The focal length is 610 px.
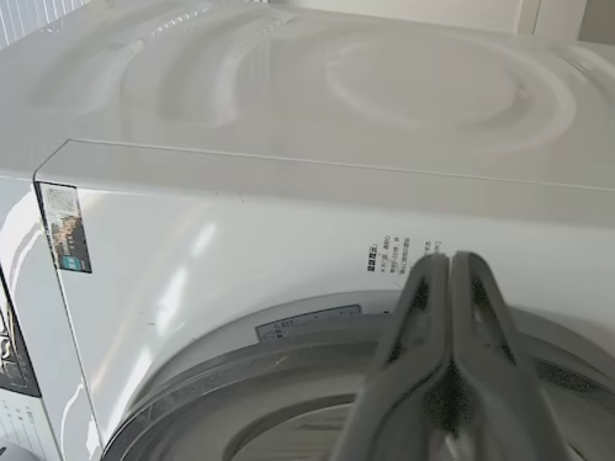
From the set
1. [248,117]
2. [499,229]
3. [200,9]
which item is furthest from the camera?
[200,9]

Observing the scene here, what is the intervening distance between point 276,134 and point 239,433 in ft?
0.744

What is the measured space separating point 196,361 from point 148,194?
11.7 centimetres

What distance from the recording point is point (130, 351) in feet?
1.635

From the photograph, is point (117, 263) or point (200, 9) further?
point (200, 9)

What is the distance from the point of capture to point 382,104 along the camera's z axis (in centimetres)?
47.6

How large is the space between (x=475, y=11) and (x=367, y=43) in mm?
638

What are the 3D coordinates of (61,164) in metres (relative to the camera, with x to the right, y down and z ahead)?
(-0.157, -0.044, 0.424)

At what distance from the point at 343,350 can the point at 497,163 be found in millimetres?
164

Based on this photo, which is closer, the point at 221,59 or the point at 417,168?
the point at 417,168

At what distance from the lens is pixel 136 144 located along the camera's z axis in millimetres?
439

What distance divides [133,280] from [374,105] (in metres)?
0.216

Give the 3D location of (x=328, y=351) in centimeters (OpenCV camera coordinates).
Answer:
(1.4, 7.8, 40.4)

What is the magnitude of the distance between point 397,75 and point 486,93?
8.1 cm

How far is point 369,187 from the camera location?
15.54 inches

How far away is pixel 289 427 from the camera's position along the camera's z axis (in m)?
0.492

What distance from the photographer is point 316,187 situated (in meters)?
0.399

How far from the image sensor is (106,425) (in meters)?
0.548

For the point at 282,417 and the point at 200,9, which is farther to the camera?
the point at 200,9

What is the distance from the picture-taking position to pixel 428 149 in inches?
16.49

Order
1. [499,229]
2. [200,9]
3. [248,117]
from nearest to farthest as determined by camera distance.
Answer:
[499,229] → [248,117] → [200,9]

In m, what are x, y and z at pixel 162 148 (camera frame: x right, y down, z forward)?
(-0.098, -0.057, 0.436)

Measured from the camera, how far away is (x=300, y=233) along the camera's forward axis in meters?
0.407
